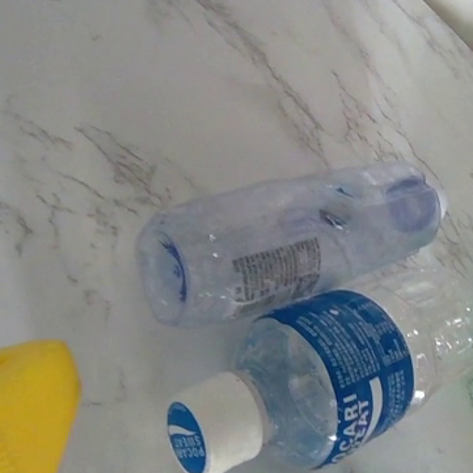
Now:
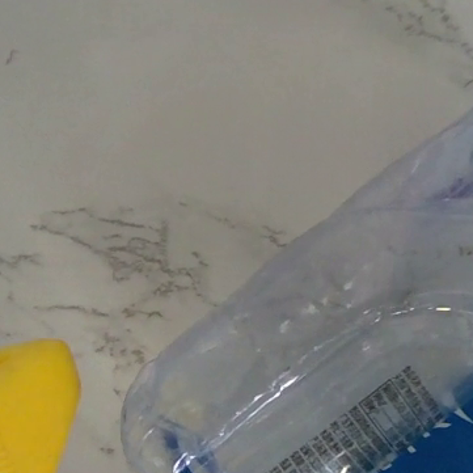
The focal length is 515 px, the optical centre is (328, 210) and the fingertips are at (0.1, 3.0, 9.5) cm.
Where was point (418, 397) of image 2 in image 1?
[316, 255]
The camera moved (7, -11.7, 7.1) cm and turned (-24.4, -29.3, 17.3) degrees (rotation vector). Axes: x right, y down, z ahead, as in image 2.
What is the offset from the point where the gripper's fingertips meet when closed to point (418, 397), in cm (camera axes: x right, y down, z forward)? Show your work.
Same point in image 1: (316, 255)
Lens distortion: small
Without the rotation = (316, 255) rotated by (24.4, 29.3, -17.3) degrees = (589, -28)
Shift in y = -28 - 397 = -425 px
Pixels from centre = -28 - 210 = -238 px
Depth = (focal length * move down - pixels from centre * move ahead) / shift = (515 * (-11.7) - (-238) * 7.1) / (-425) = (-6025.5 - (-1689.8)) / (-425) = -4335.7 / (-425) = 10.2 cm
Right of the camera = (x - centre x) * depth / focal length = (418 - 328) * 10.2 / 515 = 1.8 cm
Down from the camera = (y - centre y) * depth / focal length = (397 - 210) * 10.2 / 515 = 3.7 cm
From the fingertips = (right, down, depth) - fingertips = (1.8, 3.7, 10.2) - (0.1, 3.0, 9.5) = (1.7, 0.7, 0.7) cm
Between the fingers? maybe
